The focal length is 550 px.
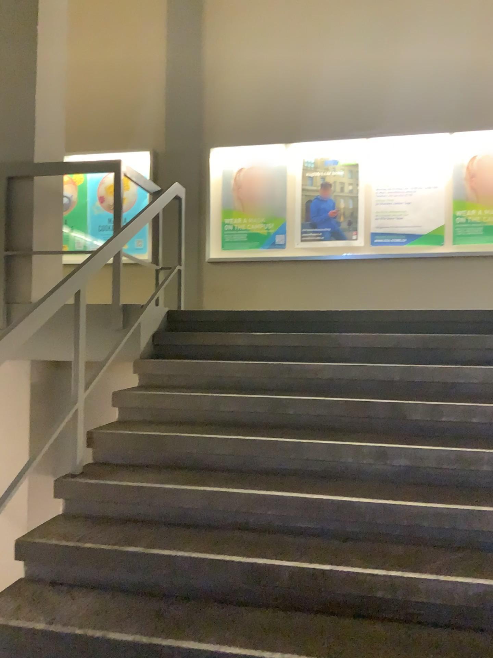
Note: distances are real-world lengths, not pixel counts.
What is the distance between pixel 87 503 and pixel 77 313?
128 centimetres

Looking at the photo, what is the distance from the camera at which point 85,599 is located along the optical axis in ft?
6.53

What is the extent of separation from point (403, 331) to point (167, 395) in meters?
1.49

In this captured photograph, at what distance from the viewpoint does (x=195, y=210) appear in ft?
13.3

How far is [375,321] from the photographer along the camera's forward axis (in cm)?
360

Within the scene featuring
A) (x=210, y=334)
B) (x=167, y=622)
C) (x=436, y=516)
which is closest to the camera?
(x=167, y=622)

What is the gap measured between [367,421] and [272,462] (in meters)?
0.53

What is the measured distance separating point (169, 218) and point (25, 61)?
4.51 ft

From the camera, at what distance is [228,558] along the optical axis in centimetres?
199

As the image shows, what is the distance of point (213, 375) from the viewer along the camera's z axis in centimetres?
318

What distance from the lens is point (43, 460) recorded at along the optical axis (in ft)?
11.5

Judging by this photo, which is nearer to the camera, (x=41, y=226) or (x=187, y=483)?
(x=187, y=483)

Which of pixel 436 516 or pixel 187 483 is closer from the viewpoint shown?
pixel 436 516

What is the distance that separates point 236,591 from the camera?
1979 mm

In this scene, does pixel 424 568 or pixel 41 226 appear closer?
pixel 424 568

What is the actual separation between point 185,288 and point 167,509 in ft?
6.72

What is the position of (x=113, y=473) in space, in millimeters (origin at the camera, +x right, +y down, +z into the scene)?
(-622, 709, 2574)

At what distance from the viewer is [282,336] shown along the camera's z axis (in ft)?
11.3

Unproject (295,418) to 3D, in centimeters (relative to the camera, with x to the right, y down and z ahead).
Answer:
(25, 49, 275)

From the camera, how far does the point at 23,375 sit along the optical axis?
3506 millimetres

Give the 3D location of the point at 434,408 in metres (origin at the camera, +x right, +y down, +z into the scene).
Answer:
(0.93, 0.43, 2.71)

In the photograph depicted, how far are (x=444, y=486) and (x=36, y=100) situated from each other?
3.37 m

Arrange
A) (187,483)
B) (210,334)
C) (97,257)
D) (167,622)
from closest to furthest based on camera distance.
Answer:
(167,622) < (187,483) < (97,257) < (210,334)
